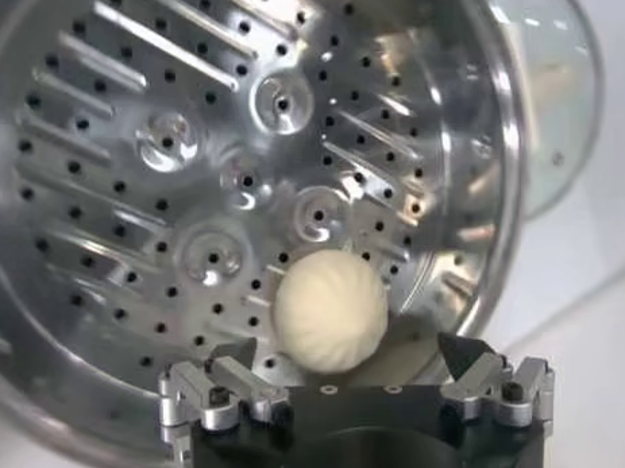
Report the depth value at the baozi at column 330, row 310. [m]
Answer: About 0.252 meters
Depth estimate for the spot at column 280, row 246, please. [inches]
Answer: About 11.0 inches
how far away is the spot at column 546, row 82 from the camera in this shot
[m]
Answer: About 0.438 meters
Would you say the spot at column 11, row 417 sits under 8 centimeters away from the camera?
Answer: Nope
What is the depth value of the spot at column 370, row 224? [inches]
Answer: About 11.6 inches
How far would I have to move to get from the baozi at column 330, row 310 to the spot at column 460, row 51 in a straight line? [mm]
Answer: About 171 millimeters
